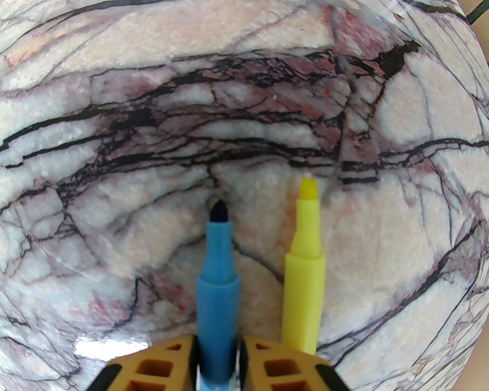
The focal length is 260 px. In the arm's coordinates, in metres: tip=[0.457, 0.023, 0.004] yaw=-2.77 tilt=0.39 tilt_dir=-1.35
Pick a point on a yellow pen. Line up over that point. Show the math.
Yellow pen: pixel (306, 258)
Going straight down, the gripper lands at: (225, 325)
Error right in the picture ≈ 0.026 m
Error up in the picture ≈ 0.029 m
Picture right, in the arm's axes = (cos(yaw), sin(yaw)) = (cos(-2.77), sin(-2.77)) = (-0.932, -0.363)
Picture up, in the arm's axes = (-sin(yaw), cos(yaw)) = (0.363, -0.932)
Move = error right × picture right + error up × picture up = 0.026 × (-0.932, -0.363) + 0.029 × (0.363, -0.932) = (-0.014, -0.036) m
Target = tip + move = (0.457, 0.023) + (-0.014, -0.036) = (0.443, -0.013) m
Length of the move = √((-0.014)² + (-0.036)²) = 0.039 m
Already lined up (within 0.02 m)? 0.039 ≥ 0.02, so no
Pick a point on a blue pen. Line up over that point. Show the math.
Blue pen: pixel (218, 281)
Going straight down, the gripper lands at: (225, 325)
Error right in the picture ≈ -0.003 m
Error up in the picture ≈ 0.023 m
Picture right, in the arm's axes = (cos(yaw), sin(yaw)) = (cos(-2.77), sin(-2.77)) = (-0.932, -0.363)
Picture up, in the arm's axes = (-sin(yaw), cos(yaw)) = (0.363, -0.932)
Move = error right × picture right + error up × picture up = -0.003 × (-0.932, -0.363) + 0.023 × (0.363, -0.932) = (0.011, -0.020) m
Target = tip + move = (0.457, 0.023) + (0.011, -0.020) = (0.468, 0.003) m
Length of the move = √(0.011² + (-0.020)²) = 0.023 m
Already lined up (within 0.02 m)? 0.023 ≥ 0.02, so no
